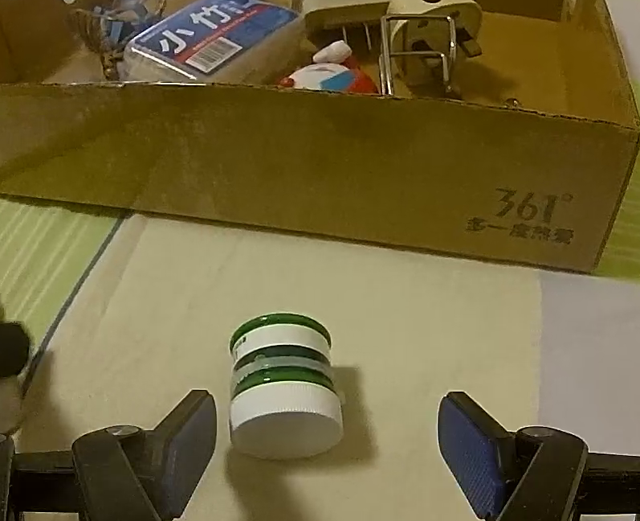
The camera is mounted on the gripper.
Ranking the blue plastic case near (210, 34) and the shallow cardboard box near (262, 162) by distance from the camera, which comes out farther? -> blue plastic case
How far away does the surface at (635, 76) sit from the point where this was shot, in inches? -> 11.7
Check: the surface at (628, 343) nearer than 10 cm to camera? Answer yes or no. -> no
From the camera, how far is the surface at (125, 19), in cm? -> 34.1
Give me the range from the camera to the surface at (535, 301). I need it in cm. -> 20.4
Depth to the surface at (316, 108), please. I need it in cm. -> 18.4
